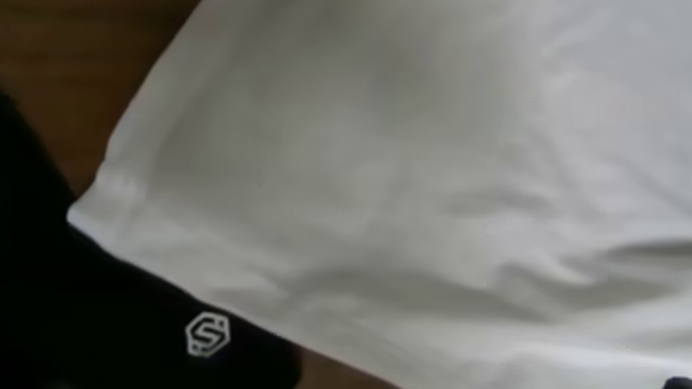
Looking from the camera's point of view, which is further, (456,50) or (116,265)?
(456,50)

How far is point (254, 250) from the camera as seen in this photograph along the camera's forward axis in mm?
256

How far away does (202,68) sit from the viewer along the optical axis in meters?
0.26

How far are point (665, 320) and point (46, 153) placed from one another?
28.1 cm

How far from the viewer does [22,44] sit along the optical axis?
0.26 metres

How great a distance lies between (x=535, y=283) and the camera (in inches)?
10.28

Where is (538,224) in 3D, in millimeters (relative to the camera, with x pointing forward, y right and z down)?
(264, 87, 14)

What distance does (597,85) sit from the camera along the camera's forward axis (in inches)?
10.79

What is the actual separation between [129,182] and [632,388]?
0.24m

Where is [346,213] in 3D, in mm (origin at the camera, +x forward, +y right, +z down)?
(260, 0, 8)

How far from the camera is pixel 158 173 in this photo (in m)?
0.26

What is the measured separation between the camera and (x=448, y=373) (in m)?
0.25

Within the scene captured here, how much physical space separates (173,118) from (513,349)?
17.8 cm

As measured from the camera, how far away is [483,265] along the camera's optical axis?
261 mm

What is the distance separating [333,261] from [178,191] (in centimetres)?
7.2

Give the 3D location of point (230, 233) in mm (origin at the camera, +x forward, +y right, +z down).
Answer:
(256, -49, 17)

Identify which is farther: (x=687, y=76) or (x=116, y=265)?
(x=687, y=76)

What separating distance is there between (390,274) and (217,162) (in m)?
0.09

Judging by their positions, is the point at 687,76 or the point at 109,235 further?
the point at 687,76

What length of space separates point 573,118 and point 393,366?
0.14 m

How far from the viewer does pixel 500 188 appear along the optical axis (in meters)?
0.27
